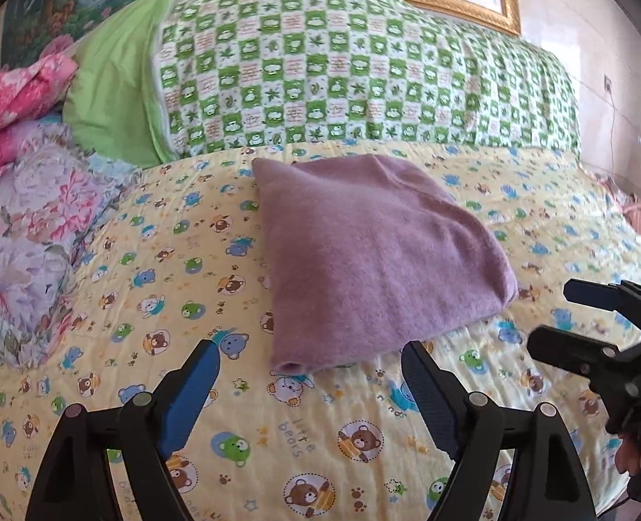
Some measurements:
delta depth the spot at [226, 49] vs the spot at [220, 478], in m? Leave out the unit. 0.22
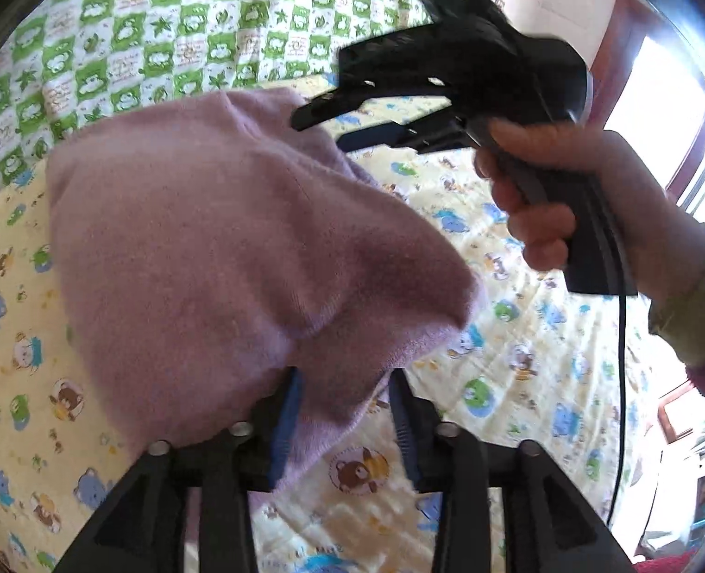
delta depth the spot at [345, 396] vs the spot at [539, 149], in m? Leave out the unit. 0.03
